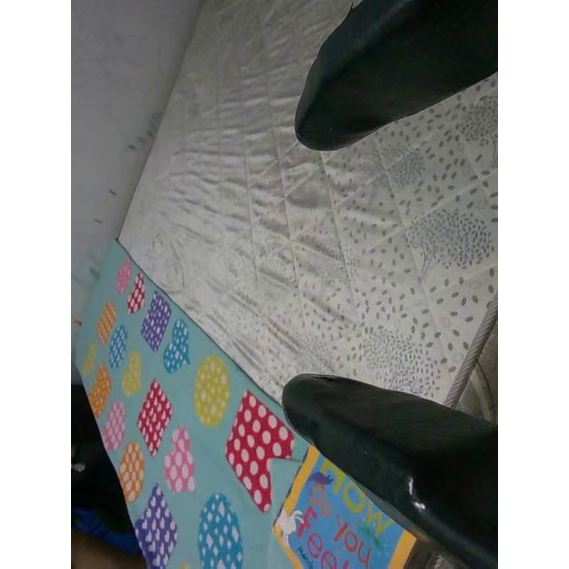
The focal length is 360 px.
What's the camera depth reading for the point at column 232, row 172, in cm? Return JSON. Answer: {"answer_cm": 83.2}
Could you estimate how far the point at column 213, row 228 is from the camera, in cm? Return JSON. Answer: {"answer_cm": 83.4}
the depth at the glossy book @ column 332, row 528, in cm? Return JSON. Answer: {"answer_cm": 43.1}
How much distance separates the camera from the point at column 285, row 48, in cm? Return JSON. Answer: {"answer_cm": 80.2}
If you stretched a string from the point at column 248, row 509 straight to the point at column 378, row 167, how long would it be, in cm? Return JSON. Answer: {"answer_cm": 54.7}
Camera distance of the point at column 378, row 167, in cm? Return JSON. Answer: {"answer_cm": 52.2}
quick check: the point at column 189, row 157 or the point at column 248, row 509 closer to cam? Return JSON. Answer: {"answer": "point at column 248, row 509"}
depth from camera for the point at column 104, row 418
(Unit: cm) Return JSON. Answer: {"answer_cm": 102.3}
